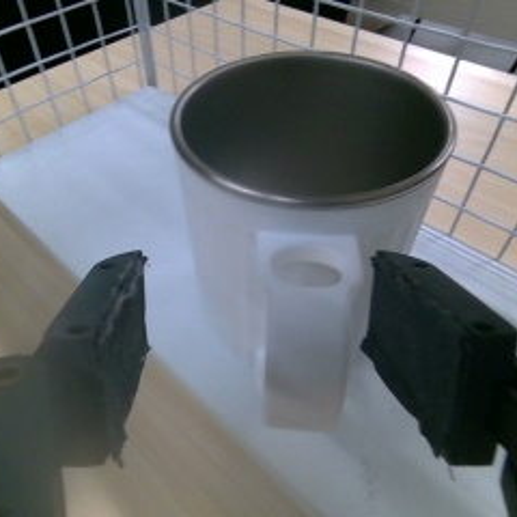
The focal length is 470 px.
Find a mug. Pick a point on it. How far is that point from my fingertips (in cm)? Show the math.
Where the fingertips would meet: pixel (253, 285), depth ≈ 11.2 cm
Mug: pixel (313, 132), depth ≈ 19.3 cm
Ahead = object depth − fingertip depth = 19.3 − 11.2 = 8.1 cm
Right of the fingertips ≈ 3.1 cm
Down from the fingertips ≈ -5.8 cm
Straight-line distance = √(ahead² + right² + down²) = √(8.1² + 3.1² + (-5.8)²) = 10.4 cm
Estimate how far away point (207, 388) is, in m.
0.195
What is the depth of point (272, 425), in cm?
12.8
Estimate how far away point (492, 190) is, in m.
0.286
